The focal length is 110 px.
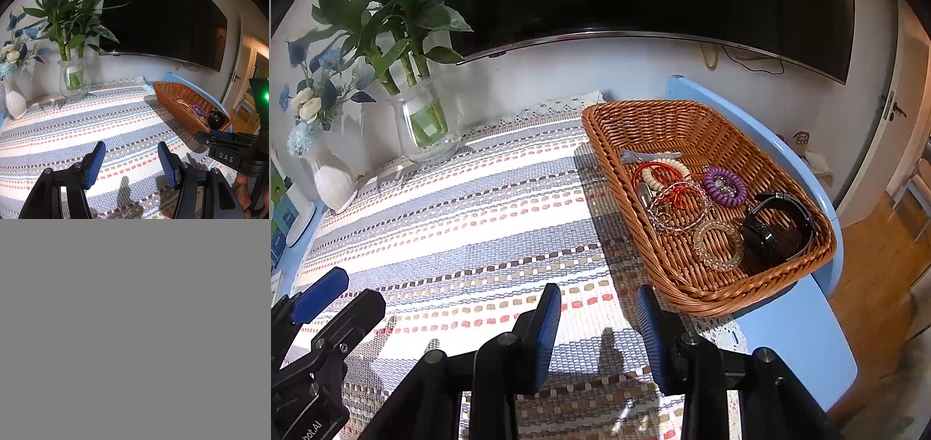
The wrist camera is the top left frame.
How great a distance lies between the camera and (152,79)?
0.603 metres

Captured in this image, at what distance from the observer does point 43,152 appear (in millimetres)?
180

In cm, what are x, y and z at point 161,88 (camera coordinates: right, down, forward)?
(10.4, -8.5, 41.4)

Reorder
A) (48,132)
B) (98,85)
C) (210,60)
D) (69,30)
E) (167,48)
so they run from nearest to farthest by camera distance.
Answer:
(48,132), (69,30), (167,48), (98,85), (210,60)

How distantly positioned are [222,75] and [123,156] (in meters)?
1.439

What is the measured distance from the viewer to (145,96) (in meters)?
0.443

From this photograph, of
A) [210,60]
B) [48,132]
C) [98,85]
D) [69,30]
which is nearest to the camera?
[48,132]

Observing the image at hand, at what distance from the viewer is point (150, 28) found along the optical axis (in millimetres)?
332

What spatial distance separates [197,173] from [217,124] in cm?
29.6

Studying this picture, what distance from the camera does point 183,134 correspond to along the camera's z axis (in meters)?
0.289

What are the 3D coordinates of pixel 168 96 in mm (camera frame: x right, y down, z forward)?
(101, -39, 318)

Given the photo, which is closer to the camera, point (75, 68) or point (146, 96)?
point (75, 68)

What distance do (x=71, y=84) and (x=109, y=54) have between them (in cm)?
16.9

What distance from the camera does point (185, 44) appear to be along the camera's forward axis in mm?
433

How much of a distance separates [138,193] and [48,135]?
26.3cm

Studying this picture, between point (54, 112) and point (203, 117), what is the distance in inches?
20.61

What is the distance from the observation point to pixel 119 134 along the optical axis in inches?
10.48

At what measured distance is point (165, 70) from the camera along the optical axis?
1.980 ft

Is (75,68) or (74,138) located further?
(75,68)

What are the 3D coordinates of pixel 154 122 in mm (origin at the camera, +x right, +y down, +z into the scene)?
(60, 39, 318)

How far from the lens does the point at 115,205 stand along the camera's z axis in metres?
0.129

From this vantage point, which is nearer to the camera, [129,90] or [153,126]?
[153,126]

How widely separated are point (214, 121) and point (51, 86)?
63.9 cm
